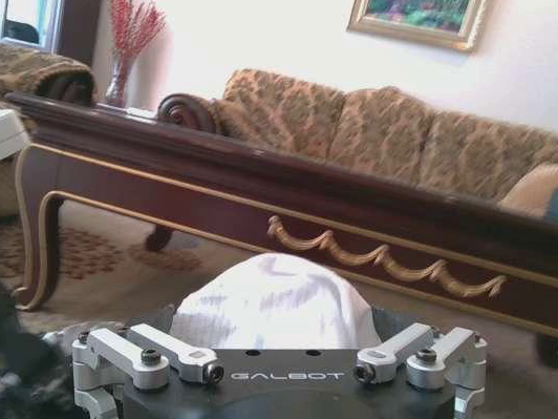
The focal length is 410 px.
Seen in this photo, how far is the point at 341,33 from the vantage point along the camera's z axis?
275.1cm

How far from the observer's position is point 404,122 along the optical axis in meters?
2.486

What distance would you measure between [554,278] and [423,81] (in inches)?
86.94

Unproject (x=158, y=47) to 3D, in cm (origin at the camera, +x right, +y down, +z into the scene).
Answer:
(-86.9, -116.9, 293.5)

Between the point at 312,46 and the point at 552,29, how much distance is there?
4.698ft

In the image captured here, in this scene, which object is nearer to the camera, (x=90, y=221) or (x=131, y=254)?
(x=131, y=254)

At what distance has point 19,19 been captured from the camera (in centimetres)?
271.3

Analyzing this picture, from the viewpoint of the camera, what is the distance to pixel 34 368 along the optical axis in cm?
26.1

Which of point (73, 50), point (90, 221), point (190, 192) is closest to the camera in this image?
point (190, 192)

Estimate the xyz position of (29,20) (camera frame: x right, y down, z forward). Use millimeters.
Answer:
(-1703, -1294, 2711)

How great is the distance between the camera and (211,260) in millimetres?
1705

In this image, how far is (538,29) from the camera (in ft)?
8.490

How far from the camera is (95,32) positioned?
9.728 ft

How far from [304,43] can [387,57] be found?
0.550m

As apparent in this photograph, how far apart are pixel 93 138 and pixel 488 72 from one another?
256.7cm

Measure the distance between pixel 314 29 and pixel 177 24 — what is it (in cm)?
96.6

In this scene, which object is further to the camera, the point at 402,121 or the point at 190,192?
the point at 402,121

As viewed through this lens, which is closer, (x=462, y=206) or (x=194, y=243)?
(x=462, y=206)

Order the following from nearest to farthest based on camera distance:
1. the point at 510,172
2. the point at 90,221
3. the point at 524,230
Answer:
the point at 524,230 < the point at 90,221 < the point at 510,172

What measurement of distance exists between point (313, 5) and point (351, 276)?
243.5 centimetres

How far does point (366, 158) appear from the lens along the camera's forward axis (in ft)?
8.140

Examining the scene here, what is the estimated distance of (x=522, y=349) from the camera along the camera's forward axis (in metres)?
1.571

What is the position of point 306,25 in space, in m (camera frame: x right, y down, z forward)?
(0.182, -1.226, 2.777)
